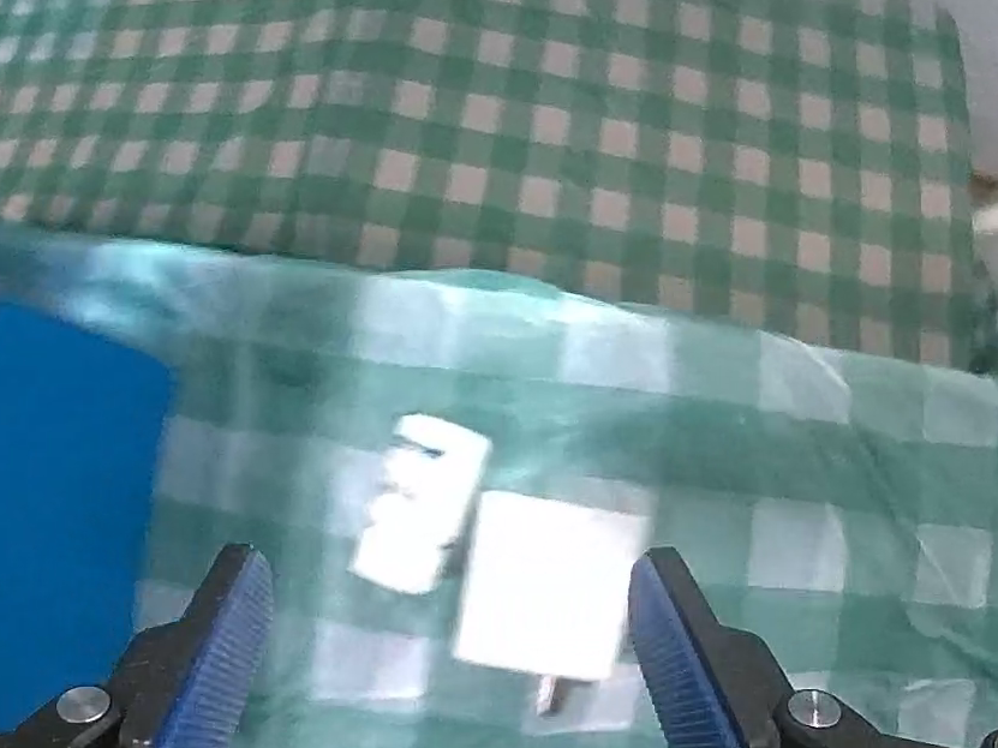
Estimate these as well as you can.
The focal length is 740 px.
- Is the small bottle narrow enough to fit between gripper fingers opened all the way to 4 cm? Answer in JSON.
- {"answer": true}
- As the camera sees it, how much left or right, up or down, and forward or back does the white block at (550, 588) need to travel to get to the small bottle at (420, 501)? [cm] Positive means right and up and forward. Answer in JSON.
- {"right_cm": -3.6, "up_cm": 2.4, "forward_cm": 0.8}
